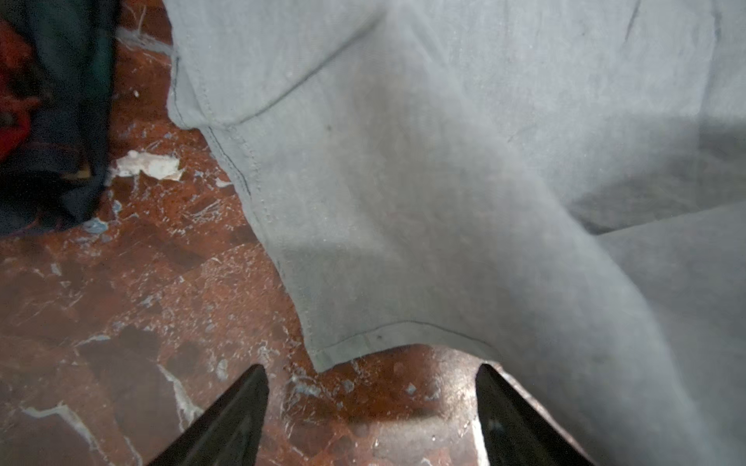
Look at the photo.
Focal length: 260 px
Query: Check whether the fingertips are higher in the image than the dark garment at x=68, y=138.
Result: no
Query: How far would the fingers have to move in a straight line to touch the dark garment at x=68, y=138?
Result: 15.3 centimetres
